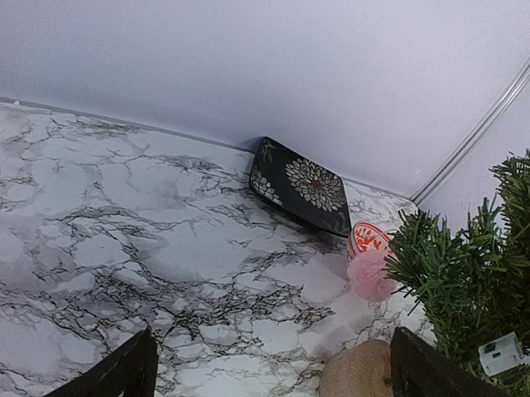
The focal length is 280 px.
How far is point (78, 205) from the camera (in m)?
0.264
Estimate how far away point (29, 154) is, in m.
0.264
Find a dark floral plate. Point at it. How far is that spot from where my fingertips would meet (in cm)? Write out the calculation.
Where the fingertips would meet: pixel (272, 349), depth ≈ 9.3 cm
Dark floral plate: pixel (308, 190), depth ≈ 51.5 cm
Ahead = object depth − fingertip depth = 51.5 − 9.3 = 42.2 cm
Right of the fingertips ≈ 7.0 cm
Down from the fingertips ≈ -7.8 cm
Distance = √(ahead² + right² + down²) = √(42.2² + 7.0² + (-7.8)²) = 43.5 cm
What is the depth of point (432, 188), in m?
0.843
